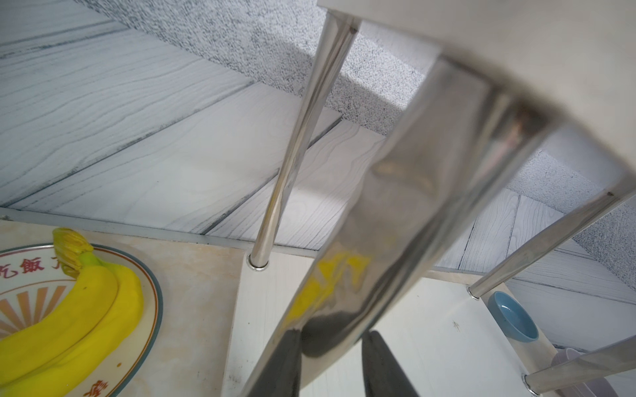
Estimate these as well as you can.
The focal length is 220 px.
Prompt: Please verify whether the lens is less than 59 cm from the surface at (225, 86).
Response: yes

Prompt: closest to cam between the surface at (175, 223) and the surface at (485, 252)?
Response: the surface at (175, 223)

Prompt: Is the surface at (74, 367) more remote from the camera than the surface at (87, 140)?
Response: no

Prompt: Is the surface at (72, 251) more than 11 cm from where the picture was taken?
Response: yes

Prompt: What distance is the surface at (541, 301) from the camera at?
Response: 65.3 cm

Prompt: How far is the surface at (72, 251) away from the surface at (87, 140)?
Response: 12.0 cm

